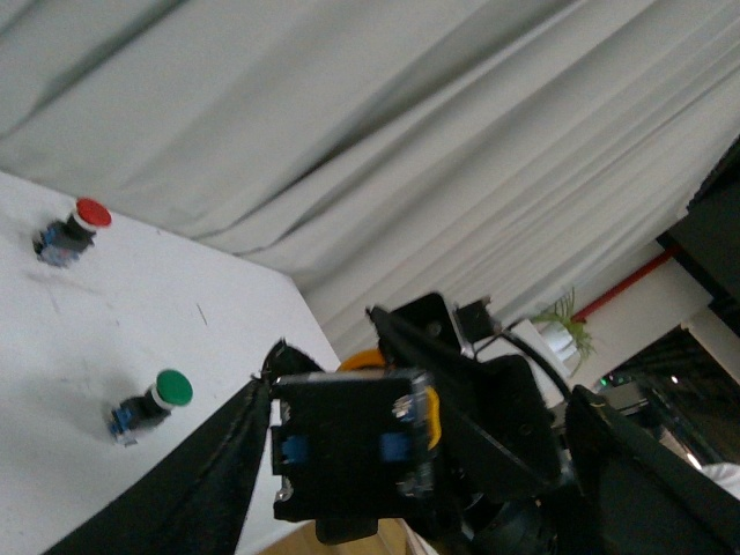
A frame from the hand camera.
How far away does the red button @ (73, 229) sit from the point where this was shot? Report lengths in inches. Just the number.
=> 18.4
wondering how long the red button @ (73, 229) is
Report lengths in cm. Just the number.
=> 8.4
